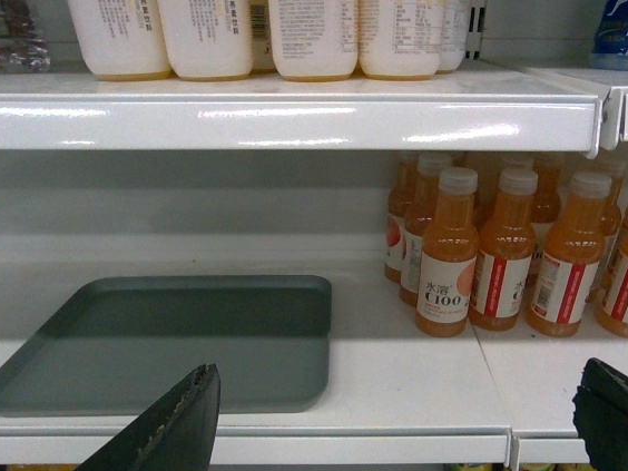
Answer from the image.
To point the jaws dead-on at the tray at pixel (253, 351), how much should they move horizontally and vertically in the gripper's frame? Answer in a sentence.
The gripper should go 5in left and 10in down.
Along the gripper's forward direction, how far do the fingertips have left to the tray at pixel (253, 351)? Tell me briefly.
12in forward.
